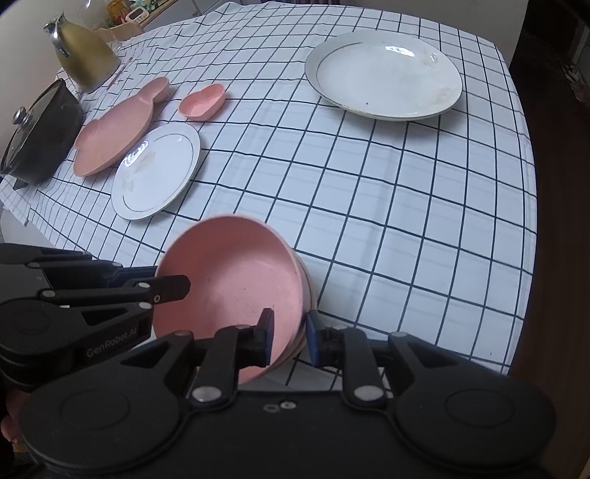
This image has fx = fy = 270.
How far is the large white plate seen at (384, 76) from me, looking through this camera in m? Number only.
0.306
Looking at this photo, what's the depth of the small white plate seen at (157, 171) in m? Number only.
0.336
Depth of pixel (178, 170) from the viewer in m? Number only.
0.325
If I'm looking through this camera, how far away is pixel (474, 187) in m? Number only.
0.239
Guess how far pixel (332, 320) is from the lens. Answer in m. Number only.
0.236
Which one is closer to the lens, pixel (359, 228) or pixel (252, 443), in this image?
pixel (252, 443)
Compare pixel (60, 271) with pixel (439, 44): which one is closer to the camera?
pixel (60, 271)
